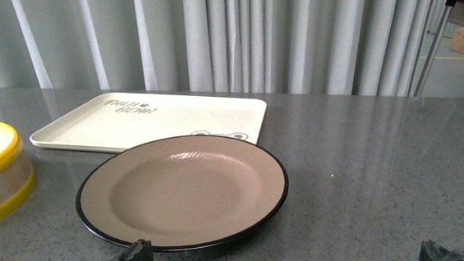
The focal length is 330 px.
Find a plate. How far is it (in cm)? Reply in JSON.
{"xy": [188, 192], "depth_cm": 39.3}
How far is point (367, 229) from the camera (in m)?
0.36
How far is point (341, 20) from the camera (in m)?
0.71
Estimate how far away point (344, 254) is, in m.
0.33
